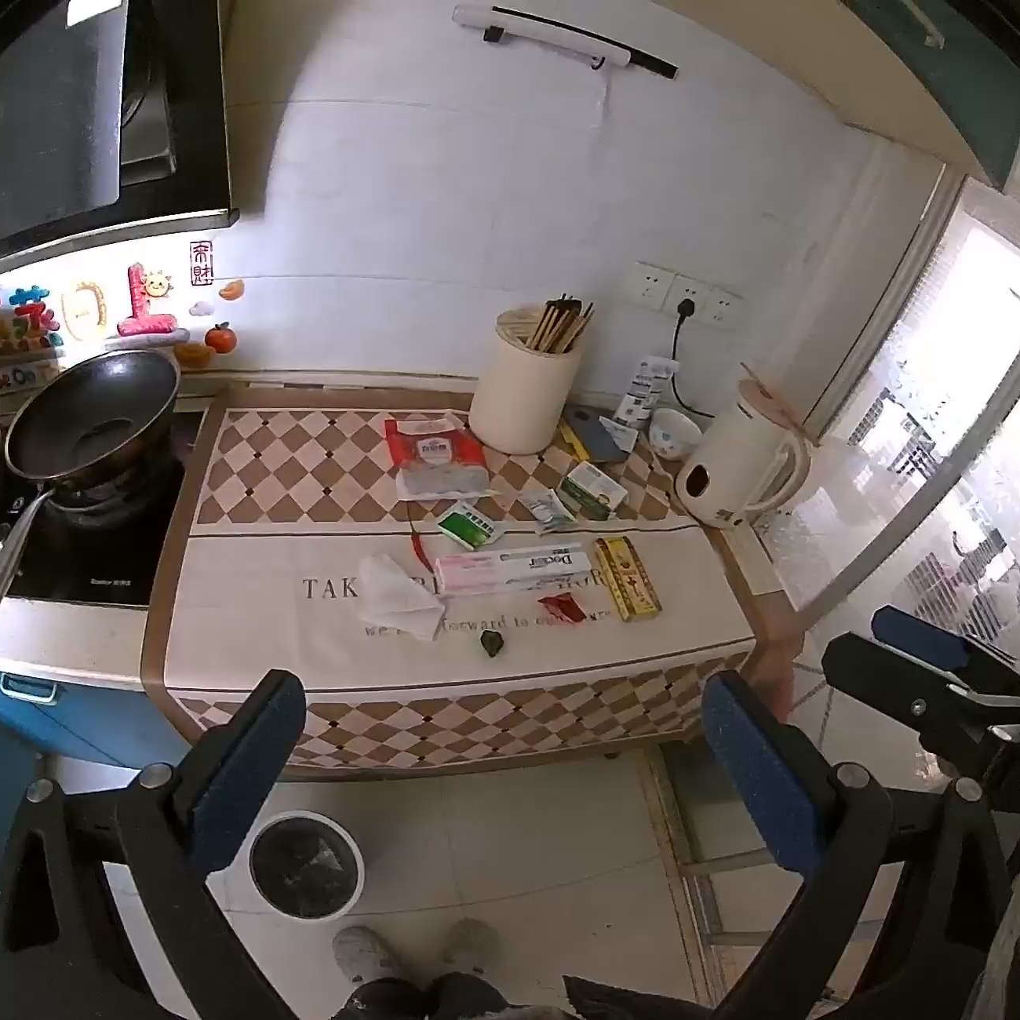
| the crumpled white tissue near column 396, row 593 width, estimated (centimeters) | 8 |
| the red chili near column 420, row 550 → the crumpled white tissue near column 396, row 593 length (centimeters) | 8 |
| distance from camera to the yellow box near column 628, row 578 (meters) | 0.68 |
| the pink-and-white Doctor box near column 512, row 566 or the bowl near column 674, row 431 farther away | bowl |
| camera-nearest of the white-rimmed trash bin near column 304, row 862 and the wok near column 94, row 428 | wok |
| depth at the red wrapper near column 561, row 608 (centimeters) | 63 |
